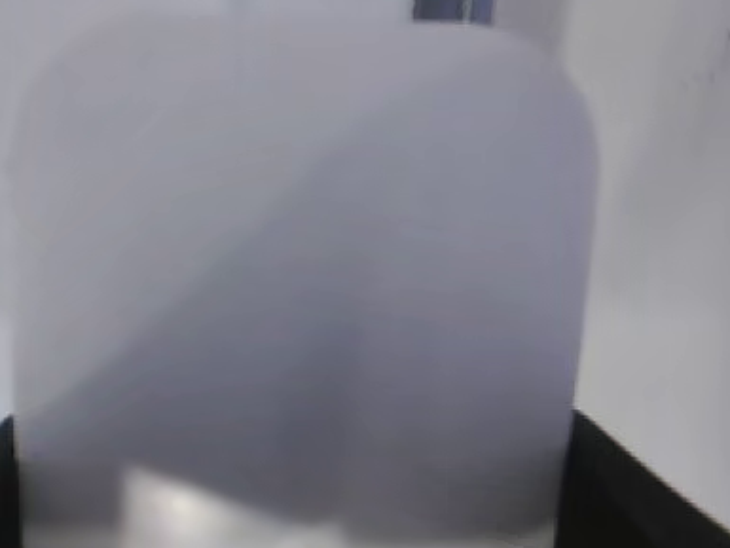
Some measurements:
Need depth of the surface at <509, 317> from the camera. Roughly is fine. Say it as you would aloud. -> Ten centimetres.
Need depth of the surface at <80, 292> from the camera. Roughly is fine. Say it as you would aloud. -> Nine centimetres.
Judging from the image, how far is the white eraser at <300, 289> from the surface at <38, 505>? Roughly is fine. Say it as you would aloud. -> Four centimetres.
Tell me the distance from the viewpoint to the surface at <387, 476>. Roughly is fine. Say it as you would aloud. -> Ten centimetres.
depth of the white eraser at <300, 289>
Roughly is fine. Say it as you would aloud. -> Ten centimetres.
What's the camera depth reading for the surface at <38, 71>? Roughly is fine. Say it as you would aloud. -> Twenty-one centimetres.
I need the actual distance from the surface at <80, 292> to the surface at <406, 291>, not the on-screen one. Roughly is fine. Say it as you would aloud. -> Three centimetres.
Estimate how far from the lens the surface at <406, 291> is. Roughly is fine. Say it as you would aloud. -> Ten centimetres.
